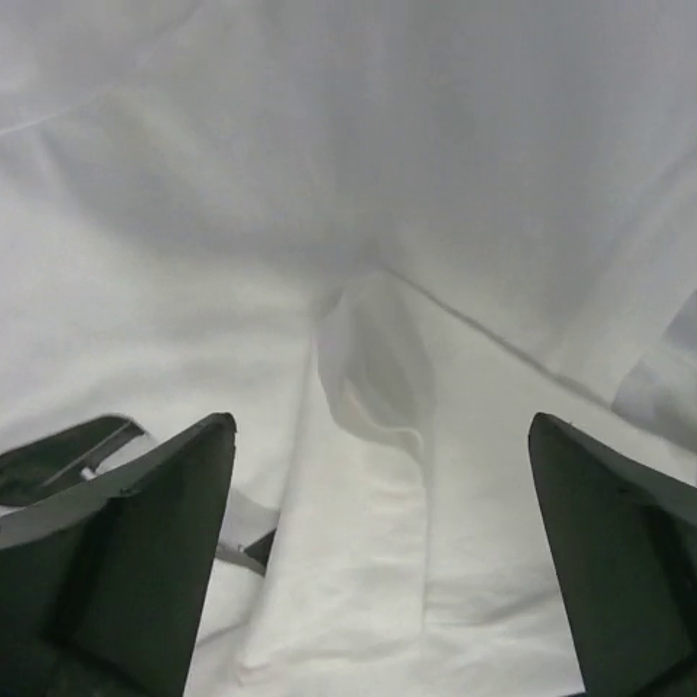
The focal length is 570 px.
fingertips to the white cloth at pixel (x=160, y=182), forward component along the tool axis only?
[a] 19.5 cm [b] 3.8 cm [c] 6.6 cm [d] 11.3 cm
c
does the gripper need to shift right to line up with the white cloth at pixel (x=160, y=182)
[a] No [b] Yes
a
